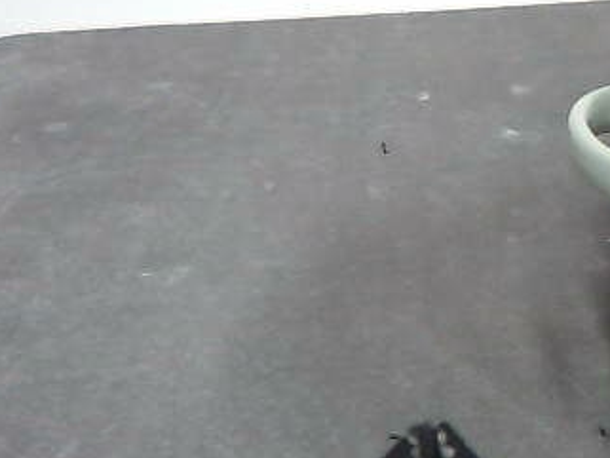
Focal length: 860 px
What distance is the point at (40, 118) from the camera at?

60.8 centimetres

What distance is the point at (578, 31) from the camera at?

65.8 centimetres

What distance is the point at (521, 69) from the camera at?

60.0 centimetres

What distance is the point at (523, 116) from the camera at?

53.0 centimetres

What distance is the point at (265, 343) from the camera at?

35.9 centimetres

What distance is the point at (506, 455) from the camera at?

28.6 centimetres

